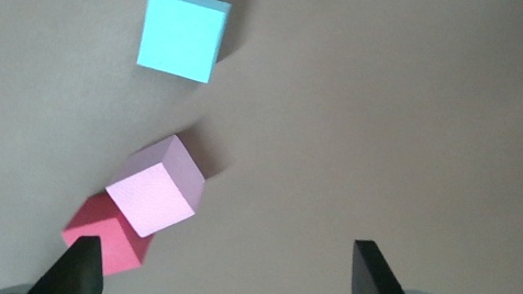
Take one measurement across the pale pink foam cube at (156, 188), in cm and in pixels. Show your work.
Real size: about 8.5 cm
Edge pixels: (120, 211), (196, 164)
Size in the image = sqrt((196 - 120)^2 + (211 - 164)^2) = 89 px
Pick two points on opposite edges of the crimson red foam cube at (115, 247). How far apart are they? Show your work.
Real size: about 7.9 cm
Edge pixels: (79, 212), (136, 267)
Size in the image = sqrt((136 - 79)^2 + (267 - 212)^2) = 79 px
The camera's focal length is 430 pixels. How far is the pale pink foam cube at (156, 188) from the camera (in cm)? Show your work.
Distance from the camera = focal length * real size / size in the image = 430 * 8.5 / 89 = 41.1 cm
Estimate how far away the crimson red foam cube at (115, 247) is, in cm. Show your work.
Distance from the camera = focal length * real size / size in the image = 430 * 7.9 / 79 = 43.0 cm
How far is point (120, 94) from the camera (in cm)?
41.6
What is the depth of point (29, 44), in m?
0.402
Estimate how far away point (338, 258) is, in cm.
47.3
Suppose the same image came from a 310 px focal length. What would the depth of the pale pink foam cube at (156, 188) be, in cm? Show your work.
Distance from the camera = focal length * real size / size in the image = 310 * 8.5 / 89 = 29.6 cm
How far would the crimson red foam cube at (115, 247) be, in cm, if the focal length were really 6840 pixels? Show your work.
Distance from the camera = focal length * real size / size in the image = 6840 * 7.9 / 79 = 684.0 cm
